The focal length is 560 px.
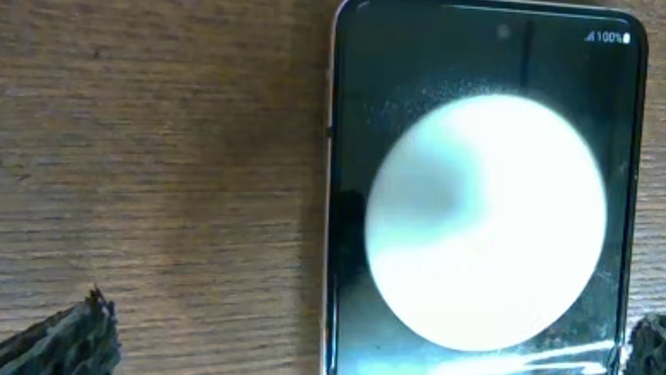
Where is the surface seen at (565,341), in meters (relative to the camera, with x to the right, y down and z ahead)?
(0.054, 0.036, 0.127)

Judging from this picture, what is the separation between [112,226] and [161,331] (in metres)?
0.02

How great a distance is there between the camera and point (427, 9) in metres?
0.11

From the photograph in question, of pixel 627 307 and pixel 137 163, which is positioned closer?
pixel 137 163

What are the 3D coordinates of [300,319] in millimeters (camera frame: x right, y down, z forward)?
(-7, 28, 125)

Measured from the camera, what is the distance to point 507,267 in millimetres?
121

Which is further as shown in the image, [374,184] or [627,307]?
[627,307]

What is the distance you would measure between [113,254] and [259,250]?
0.03 metres

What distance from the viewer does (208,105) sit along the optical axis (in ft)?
0.38

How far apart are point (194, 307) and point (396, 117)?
58mm

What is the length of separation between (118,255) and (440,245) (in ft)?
0.21

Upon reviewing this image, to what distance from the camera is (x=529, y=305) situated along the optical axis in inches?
4.87

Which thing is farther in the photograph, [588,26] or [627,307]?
[627,307]

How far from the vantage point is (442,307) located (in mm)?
121

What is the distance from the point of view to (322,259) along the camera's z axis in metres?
0.12

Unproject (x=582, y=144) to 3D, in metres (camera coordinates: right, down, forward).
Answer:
(0.056, -0.010, 0.119)

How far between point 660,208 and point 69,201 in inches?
5.35

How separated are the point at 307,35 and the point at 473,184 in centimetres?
4.7

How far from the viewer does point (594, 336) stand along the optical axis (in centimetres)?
12.8

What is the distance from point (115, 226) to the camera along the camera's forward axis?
0.12 m

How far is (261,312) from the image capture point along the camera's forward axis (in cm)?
12.3
